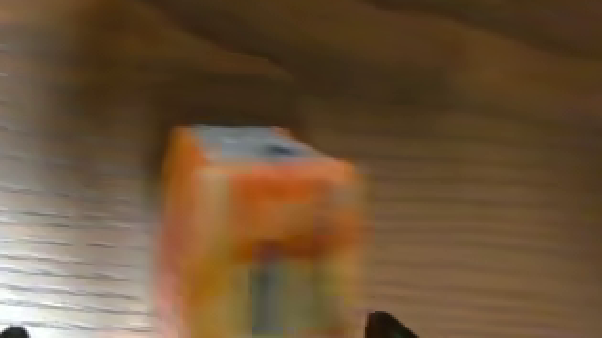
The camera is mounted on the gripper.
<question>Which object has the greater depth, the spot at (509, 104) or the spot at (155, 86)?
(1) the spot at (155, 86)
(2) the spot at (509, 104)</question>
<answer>(2)</answer>
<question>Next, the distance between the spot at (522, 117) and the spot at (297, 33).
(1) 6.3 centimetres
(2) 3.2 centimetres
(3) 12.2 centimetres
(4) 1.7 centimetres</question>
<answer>(1)</answer>
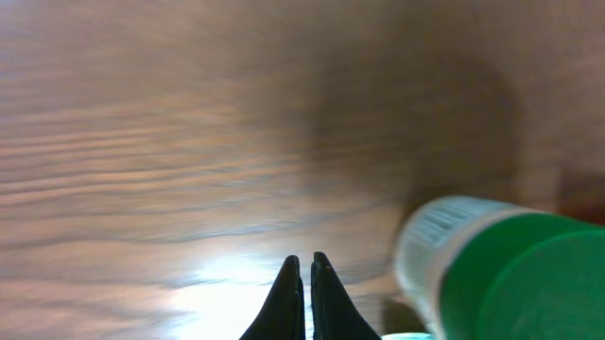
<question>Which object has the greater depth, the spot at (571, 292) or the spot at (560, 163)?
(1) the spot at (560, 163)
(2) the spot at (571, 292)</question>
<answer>(1)</answer>
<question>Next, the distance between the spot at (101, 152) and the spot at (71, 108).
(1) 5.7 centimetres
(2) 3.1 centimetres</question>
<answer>(2)</answer>
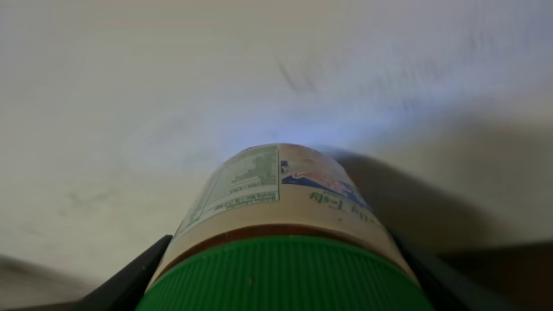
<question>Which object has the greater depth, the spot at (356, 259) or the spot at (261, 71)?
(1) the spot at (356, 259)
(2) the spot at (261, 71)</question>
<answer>(2)</answer>
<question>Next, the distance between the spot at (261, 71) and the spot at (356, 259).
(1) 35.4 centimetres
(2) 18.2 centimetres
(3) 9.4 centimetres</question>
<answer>(3)</answer>
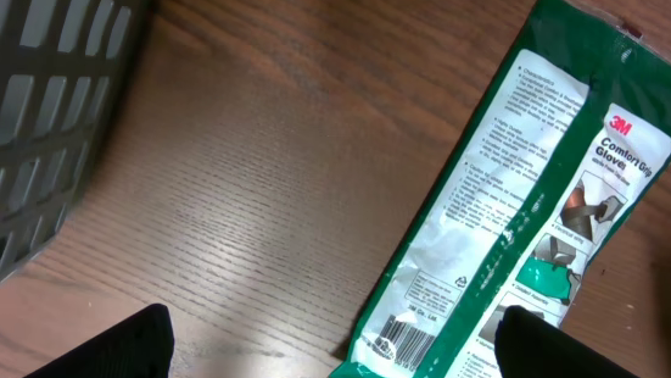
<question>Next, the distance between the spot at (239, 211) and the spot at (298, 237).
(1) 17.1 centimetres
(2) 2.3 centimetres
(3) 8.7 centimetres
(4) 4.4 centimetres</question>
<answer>(4)</answer>
